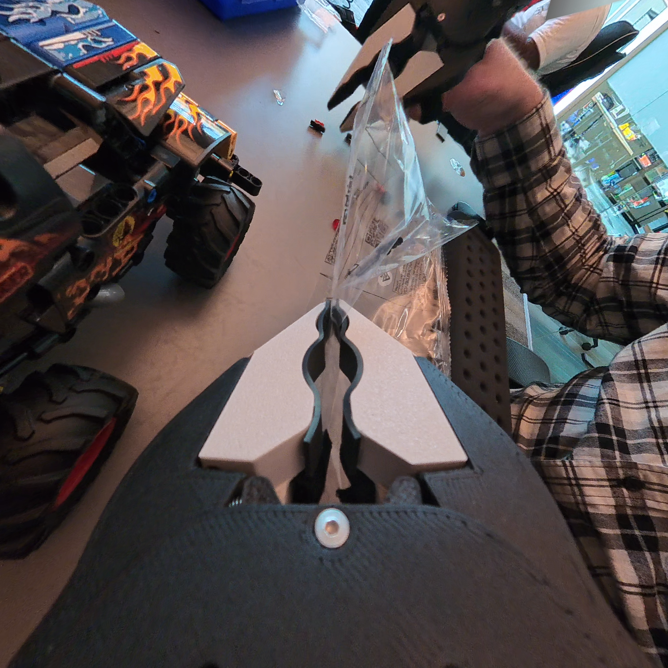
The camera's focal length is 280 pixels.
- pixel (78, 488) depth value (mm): 104
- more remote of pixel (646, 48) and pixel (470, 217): pixel (646, 48)
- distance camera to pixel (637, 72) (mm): 2719
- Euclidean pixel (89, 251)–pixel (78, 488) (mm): 89
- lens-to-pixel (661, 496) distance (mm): 213
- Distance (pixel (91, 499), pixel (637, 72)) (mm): 4778
